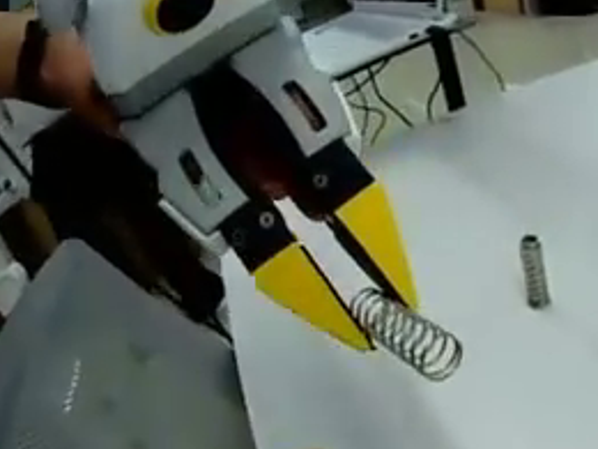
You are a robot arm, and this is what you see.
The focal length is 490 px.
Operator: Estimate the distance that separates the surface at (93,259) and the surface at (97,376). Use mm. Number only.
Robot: 98
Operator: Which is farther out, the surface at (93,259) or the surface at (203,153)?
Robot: surface at (93,259)
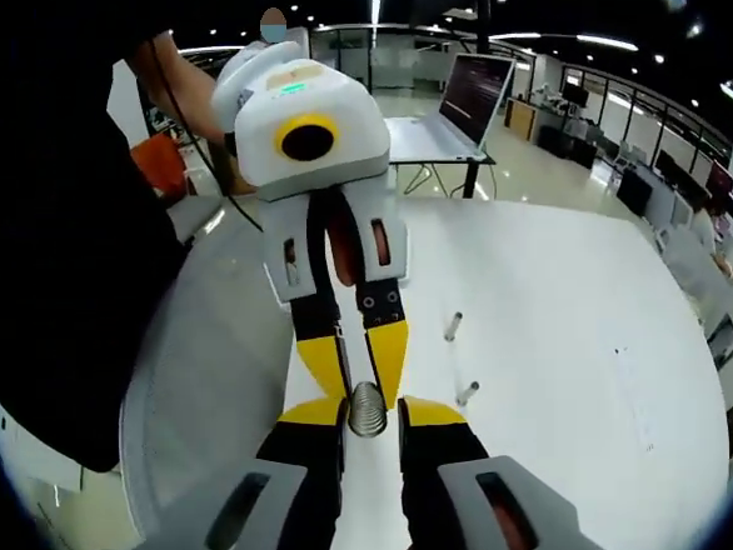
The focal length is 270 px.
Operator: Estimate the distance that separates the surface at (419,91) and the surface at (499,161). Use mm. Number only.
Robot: 3299
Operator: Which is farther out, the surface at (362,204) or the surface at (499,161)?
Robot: surface at (499,161)
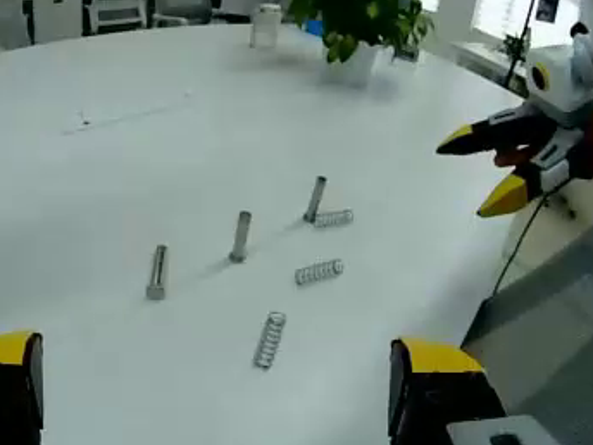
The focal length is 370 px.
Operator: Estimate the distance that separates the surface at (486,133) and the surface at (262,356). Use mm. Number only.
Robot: 305
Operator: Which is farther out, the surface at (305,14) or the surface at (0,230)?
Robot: surface at (305,14)
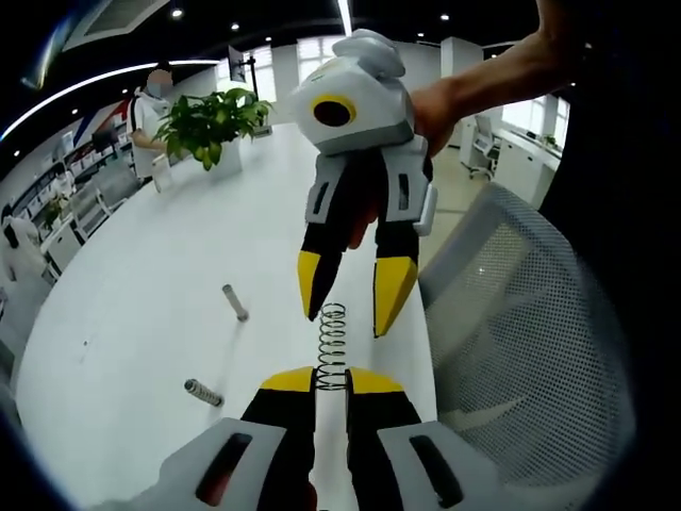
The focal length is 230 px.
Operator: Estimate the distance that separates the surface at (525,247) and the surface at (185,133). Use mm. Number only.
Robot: 776
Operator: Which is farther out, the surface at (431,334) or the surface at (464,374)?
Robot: surface at (431,334)
